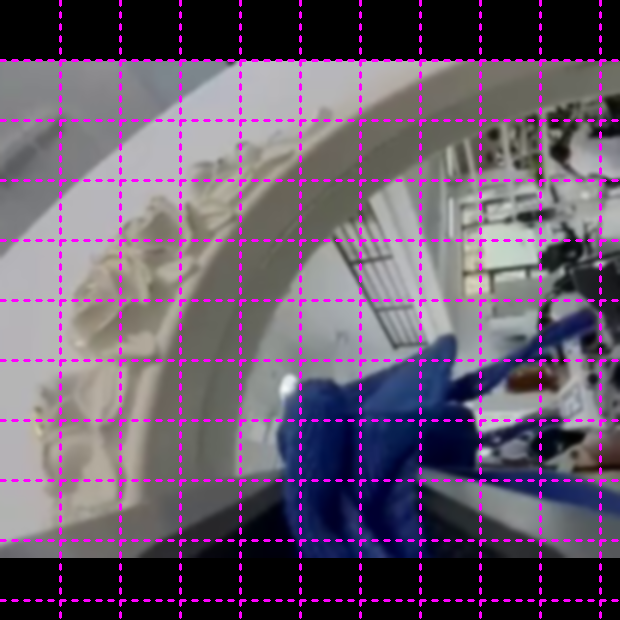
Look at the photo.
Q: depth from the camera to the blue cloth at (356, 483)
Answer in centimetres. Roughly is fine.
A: 9
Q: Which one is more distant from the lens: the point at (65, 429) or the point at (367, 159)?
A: point at (367, 159)
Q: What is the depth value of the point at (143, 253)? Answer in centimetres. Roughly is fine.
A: 18
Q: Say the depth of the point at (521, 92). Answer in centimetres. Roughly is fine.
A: 22
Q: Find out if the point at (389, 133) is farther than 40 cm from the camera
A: Nope.
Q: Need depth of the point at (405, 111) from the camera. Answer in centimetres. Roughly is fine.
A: 22
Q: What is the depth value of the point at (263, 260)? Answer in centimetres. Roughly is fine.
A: 21
